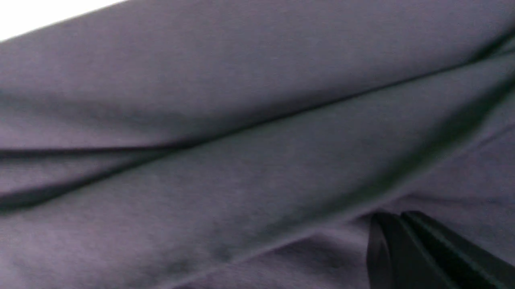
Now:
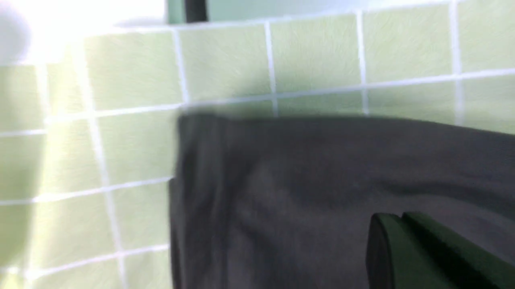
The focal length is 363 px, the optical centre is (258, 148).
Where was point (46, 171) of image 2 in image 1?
out of view
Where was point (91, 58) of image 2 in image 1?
out of view
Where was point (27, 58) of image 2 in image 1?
out of view
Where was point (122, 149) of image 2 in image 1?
out of view
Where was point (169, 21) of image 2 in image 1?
out of view
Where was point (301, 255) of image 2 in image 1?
out of view
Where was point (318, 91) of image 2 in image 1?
out of view
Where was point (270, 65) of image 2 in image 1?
out of view
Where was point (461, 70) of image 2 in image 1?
out of view
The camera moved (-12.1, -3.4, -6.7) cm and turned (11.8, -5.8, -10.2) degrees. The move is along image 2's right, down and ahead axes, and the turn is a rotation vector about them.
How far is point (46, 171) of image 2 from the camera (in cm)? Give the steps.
Same point in image 1: out of view, so can't triangulate
Estimated depth ≈ 18.9 cm
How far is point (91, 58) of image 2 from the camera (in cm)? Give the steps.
Same point in image 1: out of view, so can't triangulate
Estimated depth ≈ 18.1 cm
